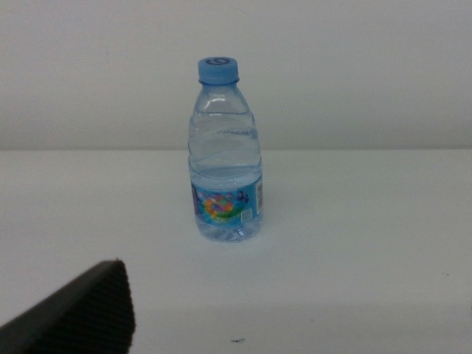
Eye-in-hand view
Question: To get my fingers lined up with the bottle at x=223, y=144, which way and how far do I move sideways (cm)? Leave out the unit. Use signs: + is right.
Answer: -5.8

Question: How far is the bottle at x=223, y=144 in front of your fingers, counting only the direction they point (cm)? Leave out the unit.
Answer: 24.8

